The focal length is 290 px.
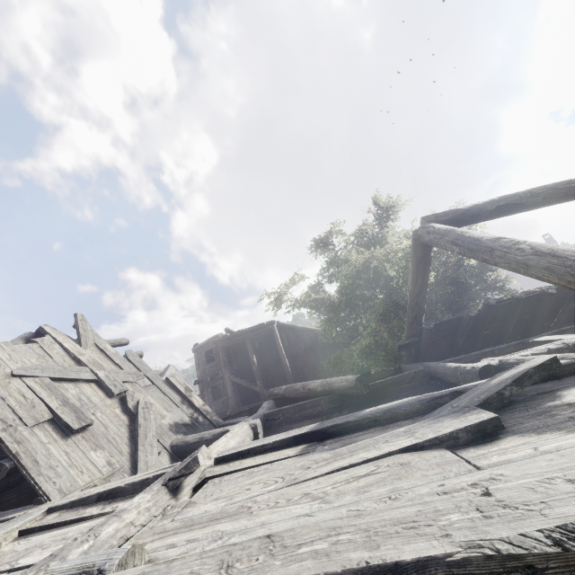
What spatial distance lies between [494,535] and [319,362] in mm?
22916

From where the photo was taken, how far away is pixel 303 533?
1.28 metres

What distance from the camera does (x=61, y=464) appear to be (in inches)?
167

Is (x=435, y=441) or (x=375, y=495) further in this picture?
(x=435, y=441)

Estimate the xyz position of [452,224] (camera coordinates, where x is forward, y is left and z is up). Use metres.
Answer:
(6.19, -3.55, 1.36)

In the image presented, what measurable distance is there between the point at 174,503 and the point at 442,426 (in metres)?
2.39

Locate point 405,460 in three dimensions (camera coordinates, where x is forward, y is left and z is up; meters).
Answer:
(1.99, -0.82, -1.20)

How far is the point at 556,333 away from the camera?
6891 mm

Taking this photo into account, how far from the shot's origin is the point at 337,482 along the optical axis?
6.46 feet

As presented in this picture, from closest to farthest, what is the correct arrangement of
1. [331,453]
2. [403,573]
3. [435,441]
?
1. [403,573]
2. [435,441]
3. [331,453]

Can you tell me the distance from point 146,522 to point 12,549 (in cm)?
192

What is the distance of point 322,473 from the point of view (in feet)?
6.99

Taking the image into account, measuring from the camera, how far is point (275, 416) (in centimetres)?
713

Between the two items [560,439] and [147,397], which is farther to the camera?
[147,397]

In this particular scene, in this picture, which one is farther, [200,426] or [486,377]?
[200,426]

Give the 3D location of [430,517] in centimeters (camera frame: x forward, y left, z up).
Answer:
(119, -59, -95)

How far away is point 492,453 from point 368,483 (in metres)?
0.80

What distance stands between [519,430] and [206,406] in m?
6.93

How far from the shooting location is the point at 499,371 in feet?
16.1

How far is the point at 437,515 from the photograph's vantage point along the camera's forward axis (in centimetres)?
120

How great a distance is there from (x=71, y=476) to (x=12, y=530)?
1.13 meters

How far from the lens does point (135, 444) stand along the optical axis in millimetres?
5246

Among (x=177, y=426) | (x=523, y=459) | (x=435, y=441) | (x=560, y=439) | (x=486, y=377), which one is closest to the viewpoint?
(x=523, y=459)
